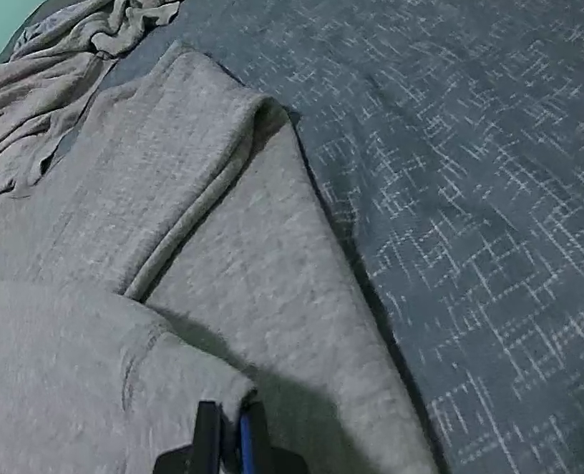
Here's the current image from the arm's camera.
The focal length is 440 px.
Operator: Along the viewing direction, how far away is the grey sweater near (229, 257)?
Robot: approx. 0.208 m
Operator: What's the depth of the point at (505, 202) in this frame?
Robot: approx. 0.149 m
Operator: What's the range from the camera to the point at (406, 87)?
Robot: approx. 0.219 m
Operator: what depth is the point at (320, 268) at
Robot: approx. 0.166 m
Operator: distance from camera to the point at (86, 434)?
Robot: approx. 0.164 m
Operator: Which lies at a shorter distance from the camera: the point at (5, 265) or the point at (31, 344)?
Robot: the point at (31, 344)
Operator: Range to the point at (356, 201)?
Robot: approx. 0.194 m
